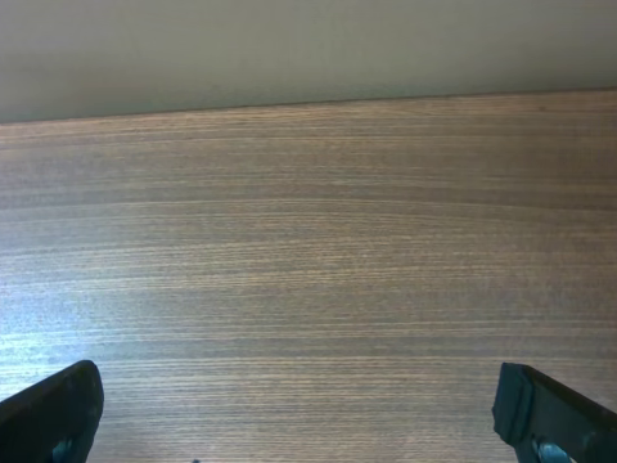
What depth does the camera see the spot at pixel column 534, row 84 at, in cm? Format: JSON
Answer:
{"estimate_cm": 40.9}
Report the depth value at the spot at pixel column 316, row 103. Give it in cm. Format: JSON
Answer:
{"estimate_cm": 40.7}
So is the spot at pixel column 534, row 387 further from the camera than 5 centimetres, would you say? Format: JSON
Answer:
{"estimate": true}
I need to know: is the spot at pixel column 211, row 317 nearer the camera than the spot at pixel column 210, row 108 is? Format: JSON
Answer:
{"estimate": true}
